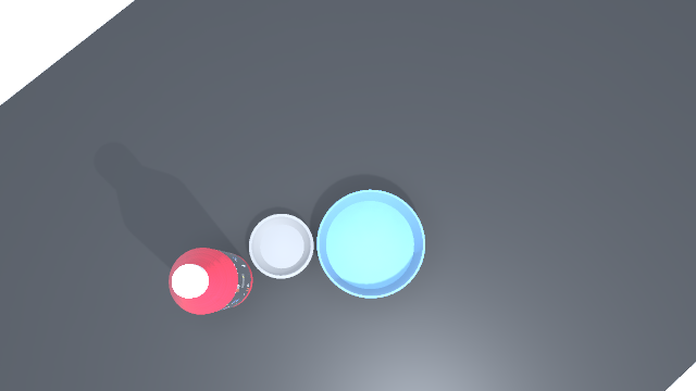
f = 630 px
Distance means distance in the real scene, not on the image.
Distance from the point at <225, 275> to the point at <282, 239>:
14.4 cm
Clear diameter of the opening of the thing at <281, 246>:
6.8 cm
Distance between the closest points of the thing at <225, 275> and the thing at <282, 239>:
0.7 cm
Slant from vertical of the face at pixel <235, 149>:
90 deg
